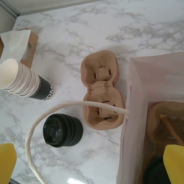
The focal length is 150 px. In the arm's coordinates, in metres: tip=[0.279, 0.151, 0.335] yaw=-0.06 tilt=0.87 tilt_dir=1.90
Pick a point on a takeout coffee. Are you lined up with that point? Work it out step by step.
Takeout coffee: at (152, 174)
Spot straight below the gripper: (129, 150)
Error right in the picture ≈ 0.021 m
Error up in the picture ≈ -0.037 m
Picture right, in the arm's axes = (cos(yaw), sin(yaw)) = (cos(-0.06), sin(-0.06)) = (0.998, -0.060)
Picture up, in the arm's axes = (-sin(yaw), cos(yaw)) = (0.060, 0.998)
Move = error right × picture right + error up × picture up = 0.021 × (0.998, -0.060) + (-0.037) × (0.060, 0.998) = (0.019, -0.038) m
Target = tip + move = (0.279, 0.151) + (0.019, -0.038) = (0.298, 0.113) m
Distance to move = √(0.019² + (-0.038)²) = 0.042 m
Lined up (within 0.02 m)? 0.042 ≥ 0.02, so no
